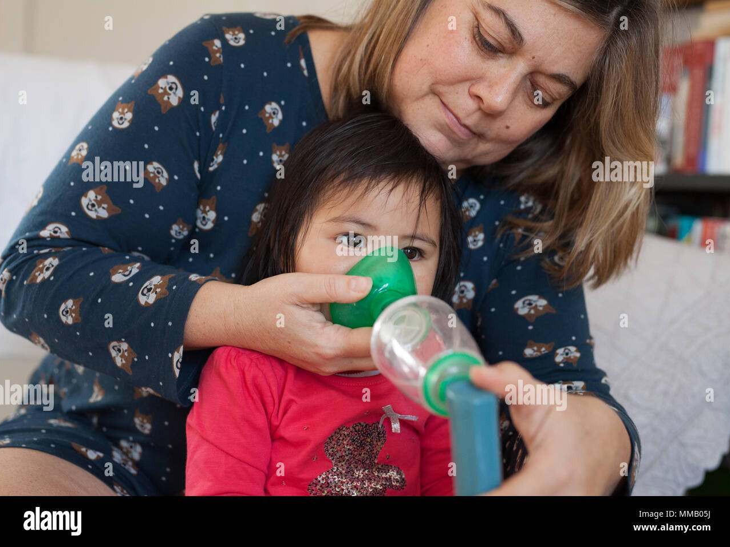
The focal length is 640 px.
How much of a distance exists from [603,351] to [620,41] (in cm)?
78

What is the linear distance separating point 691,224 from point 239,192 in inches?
78.0

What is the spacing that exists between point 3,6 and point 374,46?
1776 millimetres

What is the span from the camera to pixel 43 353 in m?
1.52

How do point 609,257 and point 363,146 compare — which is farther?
point 609,257

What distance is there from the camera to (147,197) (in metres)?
0.97

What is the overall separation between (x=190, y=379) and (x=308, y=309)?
0.21 metres

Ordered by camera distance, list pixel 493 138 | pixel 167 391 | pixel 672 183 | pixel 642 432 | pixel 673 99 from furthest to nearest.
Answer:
pixel 672 183
pixel 673 99
pixel 642 432
pixel 493 138
pixel 167 391

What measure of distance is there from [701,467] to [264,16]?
1.38m

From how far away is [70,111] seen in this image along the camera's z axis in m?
1.59

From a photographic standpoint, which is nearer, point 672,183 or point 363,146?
point 363,146

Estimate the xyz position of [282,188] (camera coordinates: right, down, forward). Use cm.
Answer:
(-13, -13, 100)

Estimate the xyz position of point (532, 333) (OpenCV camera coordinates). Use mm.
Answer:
(289, 104, 1108)

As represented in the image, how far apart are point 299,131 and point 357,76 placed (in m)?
0.13

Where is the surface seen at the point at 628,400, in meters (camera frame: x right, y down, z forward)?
(0.62, 0.30, 1.50)

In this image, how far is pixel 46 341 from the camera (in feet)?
3.00

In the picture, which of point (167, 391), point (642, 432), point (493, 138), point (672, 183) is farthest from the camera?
point (672, 183)

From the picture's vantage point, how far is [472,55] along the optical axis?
95 cm

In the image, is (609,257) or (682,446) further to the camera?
(682,446)

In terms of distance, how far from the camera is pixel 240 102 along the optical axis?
1.06 m

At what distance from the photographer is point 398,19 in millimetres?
1013

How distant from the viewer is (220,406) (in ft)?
2.83

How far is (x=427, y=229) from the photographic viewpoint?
0.95 m
